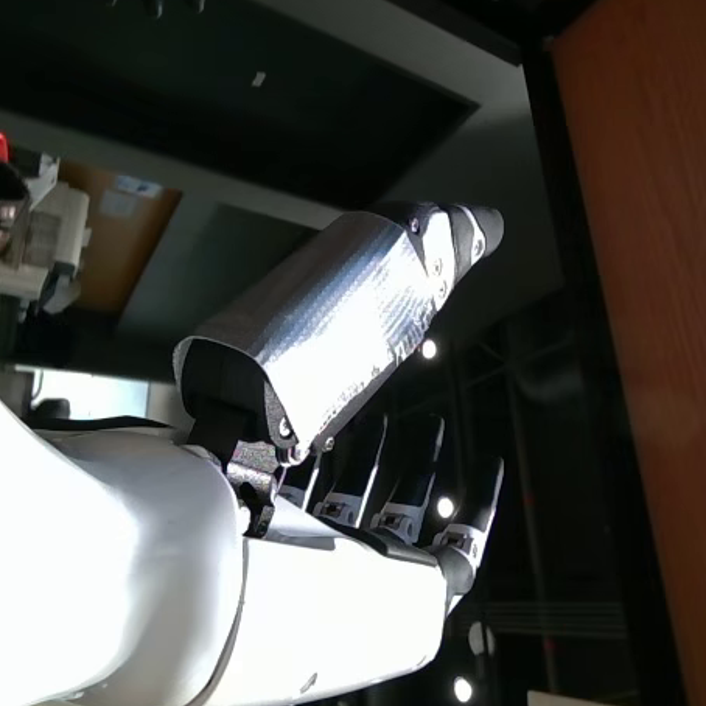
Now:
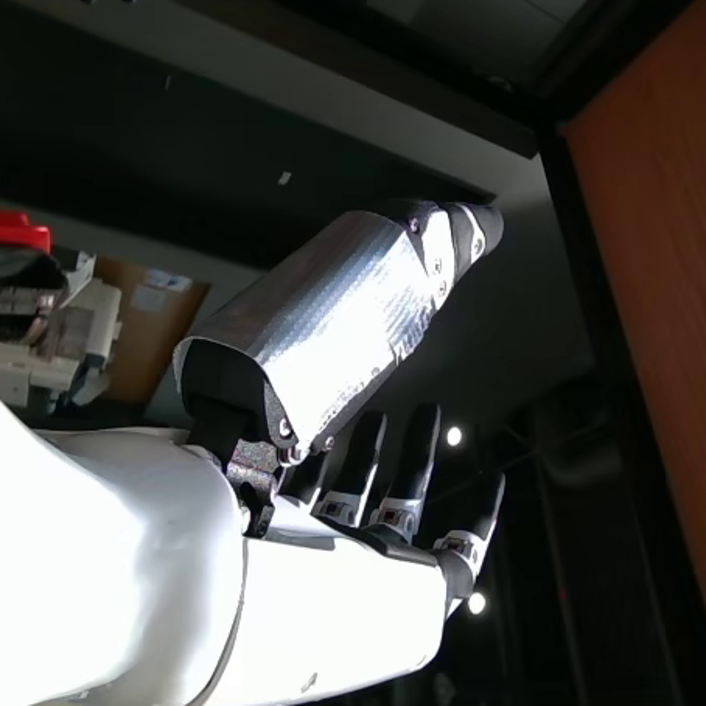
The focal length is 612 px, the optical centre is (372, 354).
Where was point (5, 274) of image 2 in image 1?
out of view
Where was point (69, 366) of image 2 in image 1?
[37, 274]
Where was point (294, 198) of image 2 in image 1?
[269, 101]
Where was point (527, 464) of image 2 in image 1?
[500, 377]
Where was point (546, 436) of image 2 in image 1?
[519, 351]
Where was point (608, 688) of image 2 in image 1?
[564, 584]
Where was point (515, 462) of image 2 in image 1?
[487, 377]
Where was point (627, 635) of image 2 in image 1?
[584, 538]
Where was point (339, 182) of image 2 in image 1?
[316, 86]
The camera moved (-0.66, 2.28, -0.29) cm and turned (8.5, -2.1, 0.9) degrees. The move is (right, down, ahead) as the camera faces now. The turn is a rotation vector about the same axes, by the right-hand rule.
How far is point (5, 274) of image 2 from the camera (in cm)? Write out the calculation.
Match in image 1: out of view, so can't triangulate
Estimated depth ≈ 123.8 cm
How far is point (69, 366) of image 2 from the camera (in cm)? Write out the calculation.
Match in image 1: (37, 274)
Lens distortion: small
With the camera's turn undone = (37, 274) rotated by (-8.5, 2.1, -0.9) degrees = (68, 371)
Disparity in y = 371 - 366 = 5 px, too small to triangulate
Estimated depth ≈ 368.4 cm
